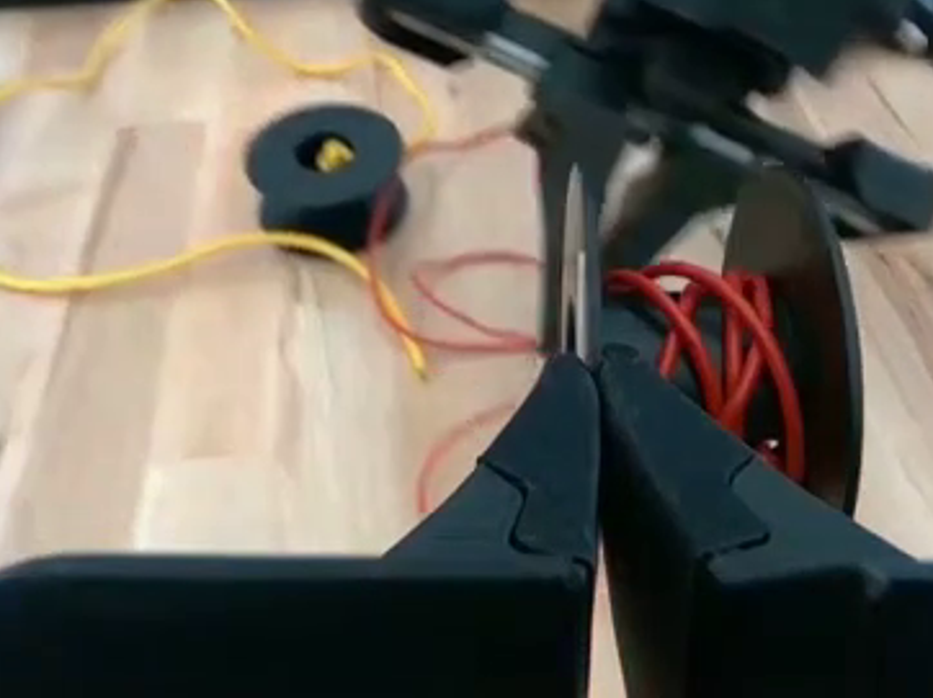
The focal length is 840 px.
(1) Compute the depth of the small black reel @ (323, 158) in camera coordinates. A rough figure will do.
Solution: 37 centimetres.
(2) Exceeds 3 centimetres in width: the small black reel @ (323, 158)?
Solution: Yes.
